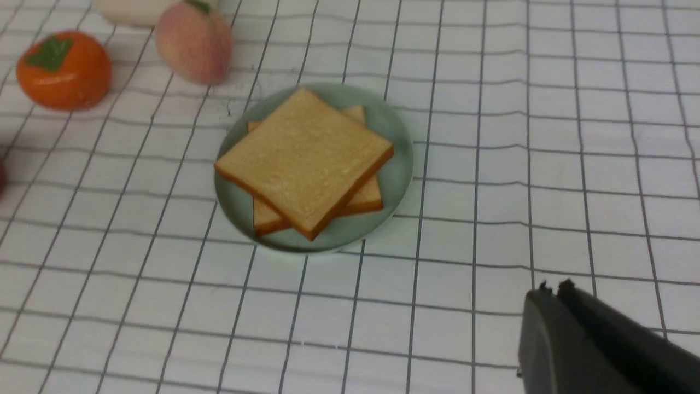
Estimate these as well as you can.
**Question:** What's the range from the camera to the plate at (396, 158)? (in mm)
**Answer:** 469mm

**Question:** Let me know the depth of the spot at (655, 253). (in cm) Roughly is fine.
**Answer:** 41cm

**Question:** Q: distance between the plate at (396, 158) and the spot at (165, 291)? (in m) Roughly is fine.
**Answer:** 0.24m

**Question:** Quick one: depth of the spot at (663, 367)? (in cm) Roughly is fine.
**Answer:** 8cm

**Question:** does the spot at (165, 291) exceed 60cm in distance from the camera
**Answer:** no

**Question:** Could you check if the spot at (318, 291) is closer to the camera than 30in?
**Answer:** yes

